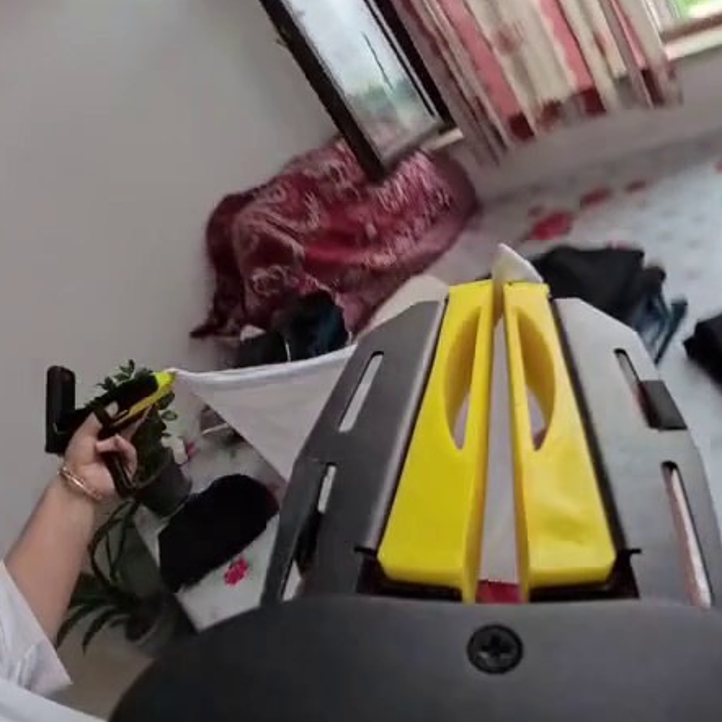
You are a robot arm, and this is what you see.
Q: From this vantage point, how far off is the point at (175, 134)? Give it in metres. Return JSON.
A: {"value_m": 1.613}
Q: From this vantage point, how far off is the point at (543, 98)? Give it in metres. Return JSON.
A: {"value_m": 1.326}
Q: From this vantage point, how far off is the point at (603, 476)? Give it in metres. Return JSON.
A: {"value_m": 0.065}
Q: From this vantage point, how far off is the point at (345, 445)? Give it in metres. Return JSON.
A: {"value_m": 0.081}
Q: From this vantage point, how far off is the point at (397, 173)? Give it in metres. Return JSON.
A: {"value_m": 1.718}
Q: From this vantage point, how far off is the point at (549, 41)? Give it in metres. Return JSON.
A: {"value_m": 1.175}
